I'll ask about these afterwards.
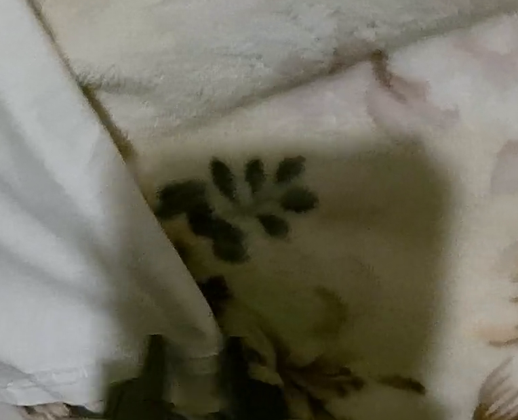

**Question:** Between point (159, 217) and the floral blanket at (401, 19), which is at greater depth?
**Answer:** point (159, 217)

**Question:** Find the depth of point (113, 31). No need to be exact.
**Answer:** 10 centimeters

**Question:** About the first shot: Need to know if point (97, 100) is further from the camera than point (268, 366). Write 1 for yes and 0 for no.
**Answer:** 0

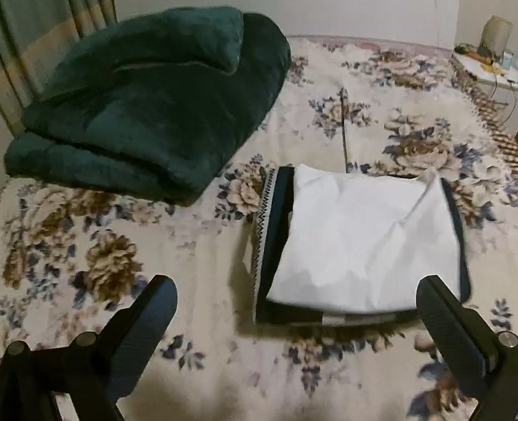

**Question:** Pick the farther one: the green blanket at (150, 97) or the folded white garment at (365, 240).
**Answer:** the green blanket

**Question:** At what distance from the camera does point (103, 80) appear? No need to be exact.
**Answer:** 69 centimeters

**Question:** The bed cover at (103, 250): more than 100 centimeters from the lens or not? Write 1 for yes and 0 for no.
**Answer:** 0

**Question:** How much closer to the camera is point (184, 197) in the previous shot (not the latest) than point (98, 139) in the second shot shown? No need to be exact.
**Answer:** 50 centimeters

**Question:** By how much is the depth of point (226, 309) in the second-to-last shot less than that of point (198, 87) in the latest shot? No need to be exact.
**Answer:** 54 centimeters

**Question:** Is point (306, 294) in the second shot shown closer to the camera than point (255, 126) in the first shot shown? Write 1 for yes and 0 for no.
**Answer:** 0

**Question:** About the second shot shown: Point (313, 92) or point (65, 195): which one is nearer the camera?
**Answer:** point (65, 195)

